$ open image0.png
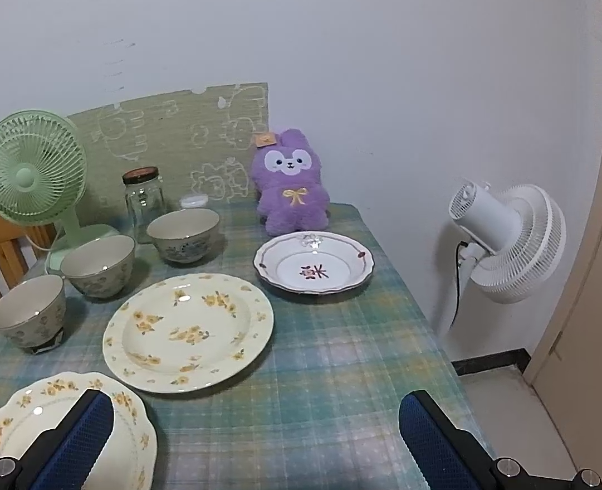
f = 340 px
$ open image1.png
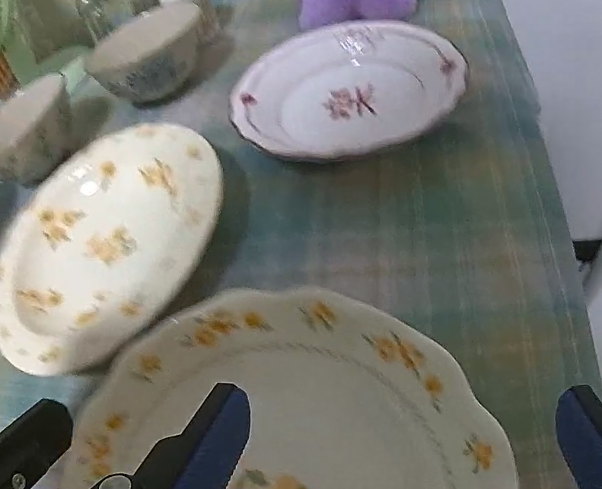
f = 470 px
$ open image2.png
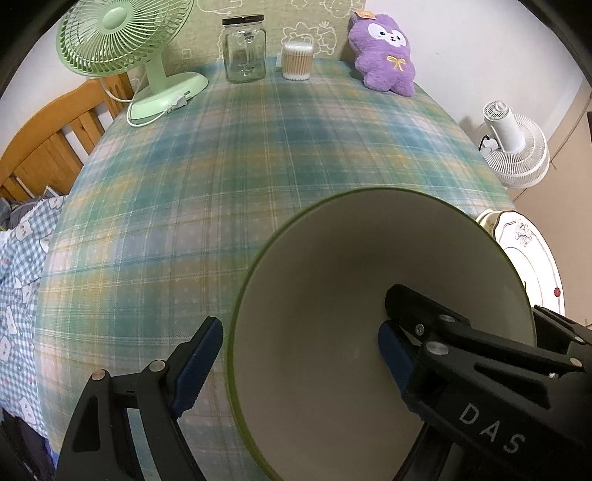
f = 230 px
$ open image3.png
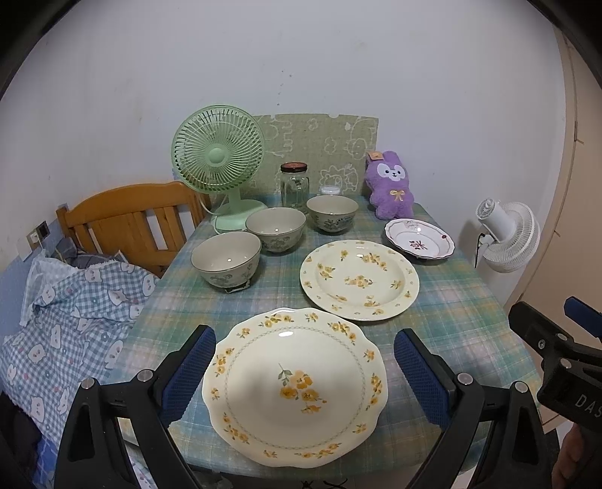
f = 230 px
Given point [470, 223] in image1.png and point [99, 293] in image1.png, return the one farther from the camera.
Point [99, 293] in image1.png.
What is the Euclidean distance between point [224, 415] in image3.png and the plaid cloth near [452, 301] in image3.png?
Just about 40.1 centimetres.
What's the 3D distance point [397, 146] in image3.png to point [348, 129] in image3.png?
About 16.4 centimetres apart.
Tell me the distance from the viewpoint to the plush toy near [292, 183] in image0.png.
Estimated at 62.2 centimetres.
